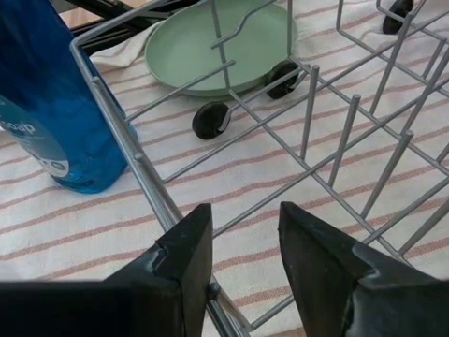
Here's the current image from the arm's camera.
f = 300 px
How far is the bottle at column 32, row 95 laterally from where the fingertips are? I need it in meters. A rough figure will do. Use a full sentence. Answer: The left/right gap between the gripper fingers and the bottle at column 32, row 95 measures 0.15 m left.
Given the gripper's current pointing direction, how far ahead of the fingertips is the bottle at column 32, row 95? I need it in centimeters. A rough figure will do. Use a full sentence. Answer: Moving straight along its axis, the tool tip reaches the level of the bottle at column 32, row 95 after 13 cm.
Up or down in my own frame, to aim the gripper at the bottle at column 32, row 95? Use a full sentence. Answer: To aim directly at the bottle at column 32, row 95, the end effector must shift, in its own frame, up.
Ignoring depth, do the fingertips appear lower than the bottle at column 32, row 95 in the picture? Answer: Yes.
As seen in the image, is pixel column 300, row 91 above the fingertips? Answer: Yes.
